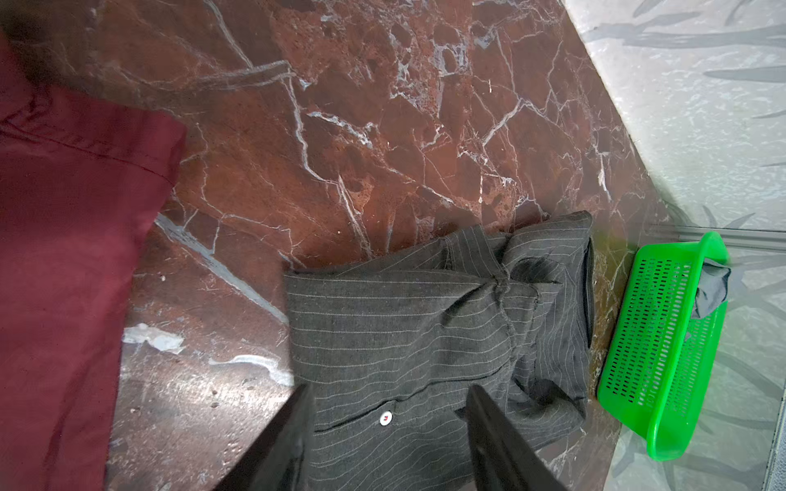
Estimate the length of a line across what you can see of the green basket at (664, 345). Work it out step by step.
Actual size ≈ 31.8 cm
Edge pixels: (639, 434), (694, 241)
Apparent size = √((694 - 639)² + (434 - 241)²) = 201 px
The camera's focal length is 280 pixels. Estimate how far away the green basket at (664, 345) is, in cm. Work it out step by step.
Depth = focal length · actual size / apparent size = 280 · 31.8 / 201 = 44.3 cm
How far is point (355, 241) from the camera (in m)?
0.237
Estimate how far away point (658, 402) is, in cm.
43.2
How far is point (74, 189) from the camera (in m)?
0.122
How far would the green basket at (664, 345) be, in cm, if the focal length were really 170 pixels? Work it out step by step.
Depth = focal length · actual size / apparent size = 170 · 31.8 / 201 = 26.9 cm
